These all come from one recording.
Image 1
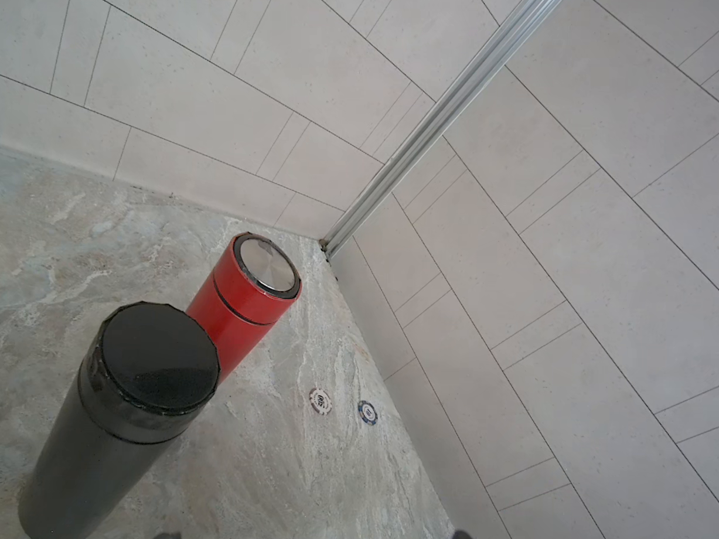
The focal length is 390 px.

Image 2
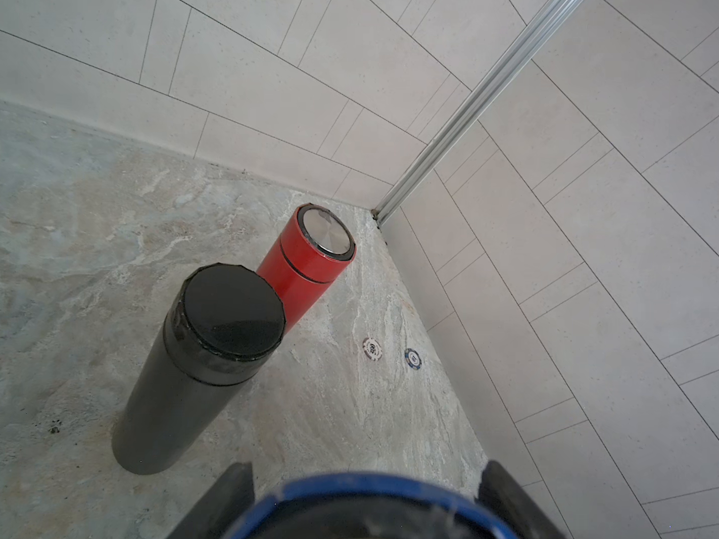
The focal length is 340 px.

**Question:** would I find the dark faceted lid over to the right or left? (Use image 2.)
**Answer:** Left.

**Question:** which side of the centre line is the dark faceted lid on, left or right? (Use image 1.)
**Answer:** Left.

